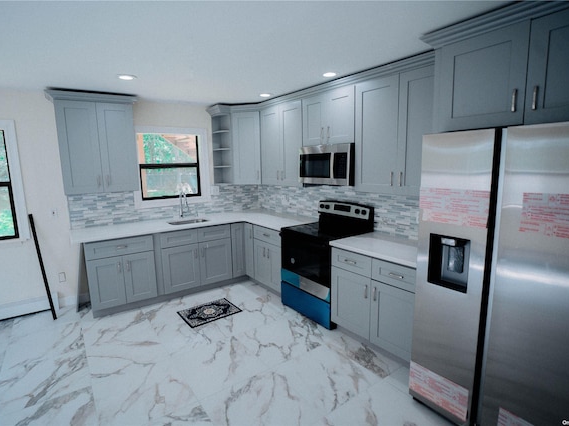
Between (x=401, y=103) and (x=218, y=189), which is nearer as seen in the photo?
(x=401, y=103)

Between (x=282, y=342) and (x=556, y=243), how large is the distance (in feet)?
7.04

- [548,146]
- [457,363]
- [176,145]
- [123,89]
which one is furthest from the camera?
[176,145]

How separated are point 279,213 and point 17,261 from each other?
3.13m

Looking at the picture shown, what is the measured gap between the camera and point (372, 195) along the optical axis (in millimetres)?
3263

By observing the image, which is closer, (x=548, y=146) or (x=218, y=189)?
(x=548, y=146)

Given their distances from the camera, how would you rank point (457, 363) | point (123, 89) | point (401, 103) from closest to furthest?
point (457, 363)
point (401, 103)
point (123, 89)

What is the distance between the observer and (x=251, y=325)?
3161 millimetres

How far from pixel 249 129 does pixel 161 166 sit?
1.28 meters

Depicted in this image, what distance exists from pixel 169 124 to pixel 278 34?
2.58m

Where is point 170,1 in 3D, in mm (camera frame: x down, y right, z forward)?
(-1063, -571, 1574)

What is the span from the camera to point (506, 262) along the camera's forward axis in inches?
64.7

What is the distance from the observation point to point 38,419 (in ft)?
6.67

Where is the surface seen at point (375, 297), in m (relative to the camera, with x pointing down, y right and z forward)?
(0.69, 0.73, 2.58)

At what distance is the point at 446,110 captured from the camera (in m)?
2.05

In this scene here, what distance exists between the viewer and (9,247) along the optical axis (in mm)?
3340

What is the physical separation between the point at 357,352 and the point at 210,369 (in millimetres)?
1231

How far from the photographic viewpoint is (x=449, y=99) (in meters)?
2.03

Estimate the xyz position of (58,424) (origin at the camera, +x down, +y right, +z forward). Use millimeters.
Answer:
(1357, -1447, 1993)

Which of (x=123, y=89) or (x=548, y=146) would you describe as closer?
(x=548, y=146)

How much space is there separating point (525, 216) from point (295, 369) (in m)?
1.89

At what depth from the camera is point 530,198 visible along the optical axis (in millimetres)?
1543

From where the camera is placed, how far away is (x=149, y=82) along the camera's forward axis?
307 centimetres
